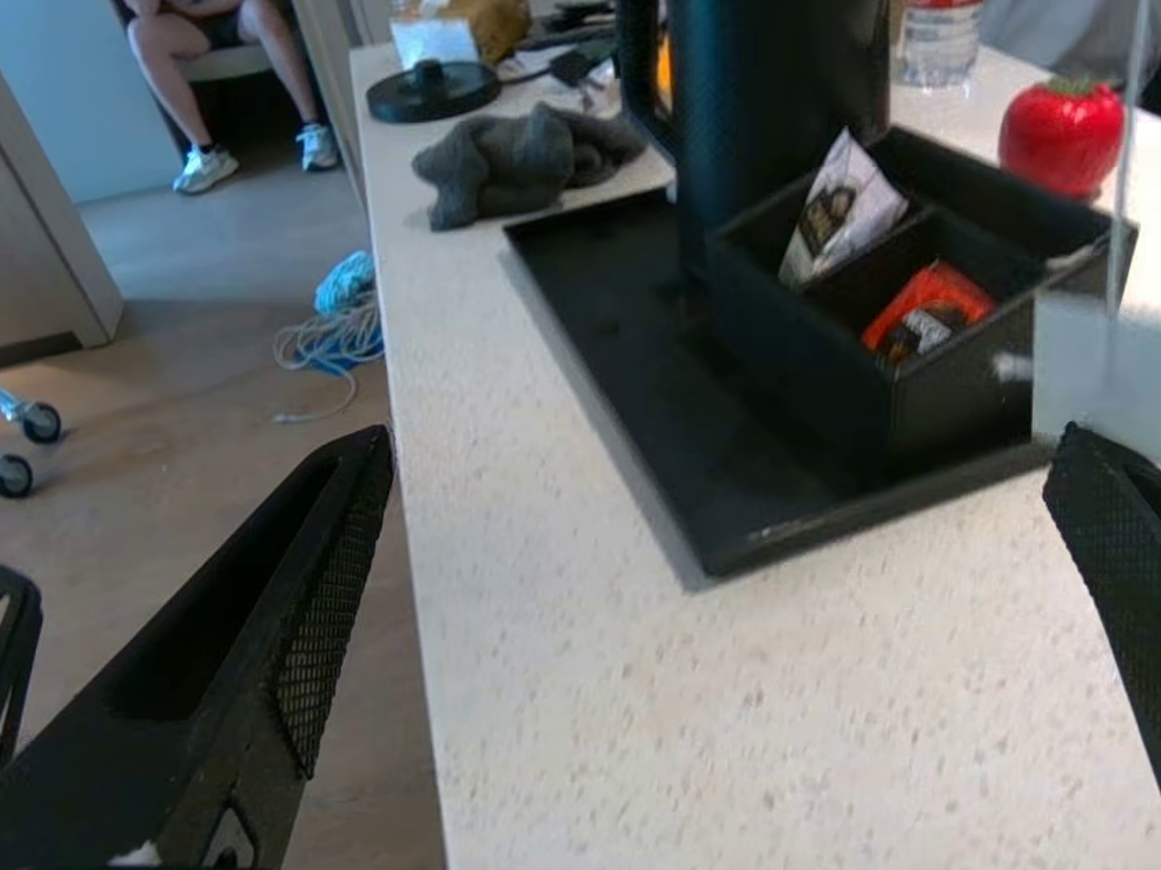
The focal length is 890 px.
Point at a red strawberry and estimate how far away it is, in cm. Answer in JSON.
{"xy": [1059, 127], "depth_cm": 55.6}
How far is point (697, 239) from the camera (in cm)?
54.5
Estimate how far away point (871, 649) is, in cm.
32.8
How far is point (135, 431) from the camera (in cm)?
201.7
